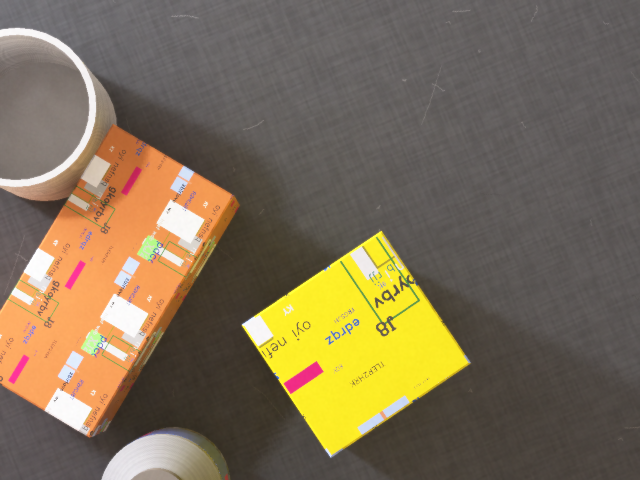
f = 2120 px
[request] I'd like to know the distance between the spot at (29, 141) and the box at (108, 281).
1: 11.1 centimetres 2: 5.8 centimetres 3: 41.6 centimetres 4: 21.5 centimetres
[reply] 1: 11.1 centimetres
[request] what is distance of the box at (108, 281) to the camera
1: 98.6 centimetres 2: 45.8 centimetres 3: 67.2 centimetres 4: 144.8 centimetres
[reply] 1: 98.6 centimetres
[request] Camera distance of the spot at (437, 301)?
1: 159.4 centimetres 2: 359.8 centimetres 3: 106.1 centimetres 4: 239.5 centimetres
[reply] 3: 106.1 centimetres
